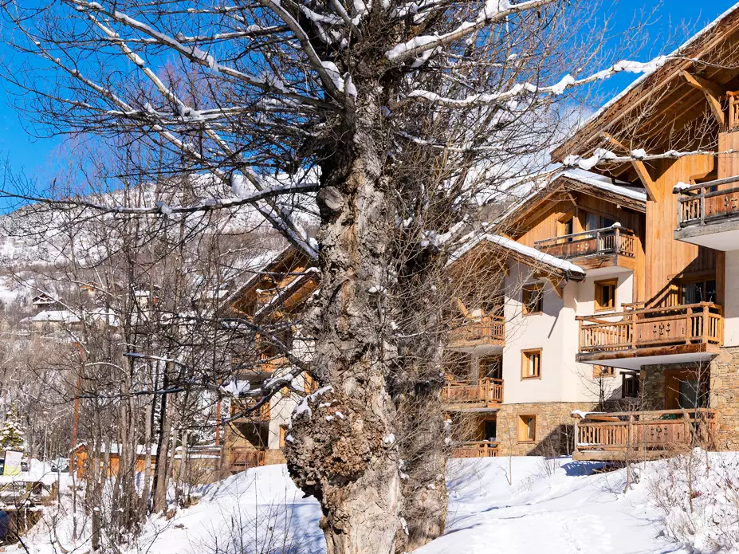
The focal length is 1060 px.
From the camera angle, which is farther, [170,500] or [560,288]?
[560,288]

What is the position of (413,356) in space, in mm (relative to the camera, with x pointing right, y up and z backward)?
(584, -1039, -13799)

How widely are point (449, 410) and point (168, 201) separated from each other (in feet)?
70.3

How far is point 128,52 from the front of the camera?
9445 millimetres

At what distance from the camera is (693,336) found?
2659 cm

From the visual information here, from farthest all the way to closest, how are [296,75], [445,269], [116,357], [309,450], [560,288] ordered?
[560,288] → [116,357] → [445,269] → [296,75] → [309,450]

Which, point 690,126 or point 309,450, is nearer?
point 309,450

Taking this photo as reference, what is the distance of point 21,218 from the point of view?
514 inches

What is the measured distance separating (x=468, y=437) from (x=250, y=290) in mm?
7760

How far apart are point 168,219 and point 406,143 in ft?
9.49

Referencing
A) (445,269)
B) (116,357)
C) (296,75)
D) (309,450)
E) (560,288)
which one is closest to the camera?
(309,450)

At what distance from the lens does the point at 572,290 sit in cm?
3349

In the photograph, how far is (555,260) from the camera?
692 inches

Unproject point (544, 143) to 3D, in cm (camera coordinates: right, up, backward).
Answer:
(201, 153, -1199)

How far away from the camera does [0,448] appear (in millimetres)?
59974

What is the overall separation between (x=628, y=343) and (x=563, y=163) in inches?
714

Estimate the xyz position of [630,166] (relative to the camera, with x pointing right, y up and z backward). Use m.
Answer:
(7.94, 3.36, -31.51)

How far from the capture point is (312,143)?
984cm

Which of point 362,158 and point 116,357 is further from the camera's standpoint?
point 116,357

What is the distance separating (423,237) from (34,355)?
49.1 metres

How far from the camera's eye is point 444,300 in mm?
15001

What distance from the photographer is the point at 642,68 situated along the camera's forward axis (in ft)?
34.3

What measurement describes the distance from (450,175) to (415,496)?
4.77 meters
